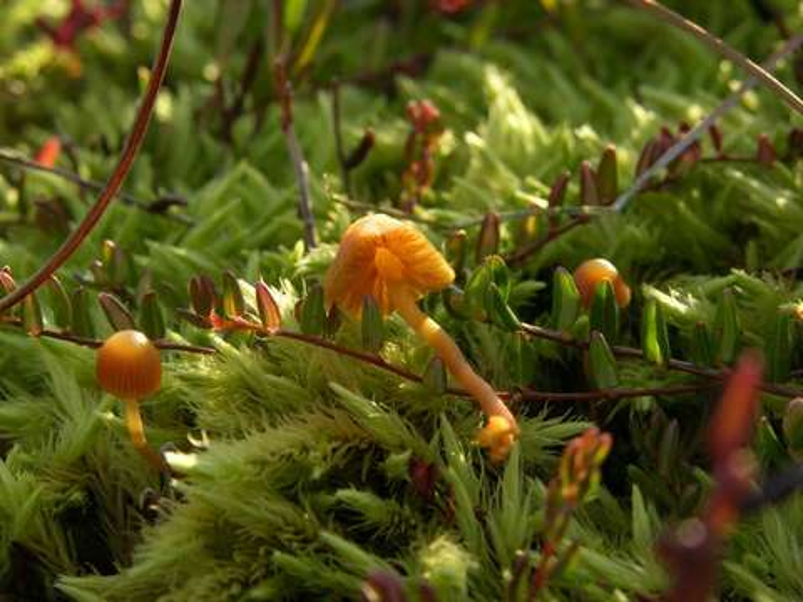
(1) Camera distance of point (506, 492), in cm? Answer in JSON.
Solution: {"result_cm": 18.4}
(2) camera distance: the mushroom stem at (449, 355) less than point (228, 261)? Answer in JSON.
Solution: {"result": true}
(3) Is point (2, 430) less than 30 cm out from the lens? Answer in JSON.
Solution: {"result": true}
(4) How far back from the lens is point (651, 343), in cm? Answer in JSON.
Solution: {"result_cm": 19.6}
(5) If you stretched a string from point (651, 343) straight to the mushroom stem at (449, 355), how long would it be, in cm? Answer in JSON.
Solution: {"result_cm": 2.5}
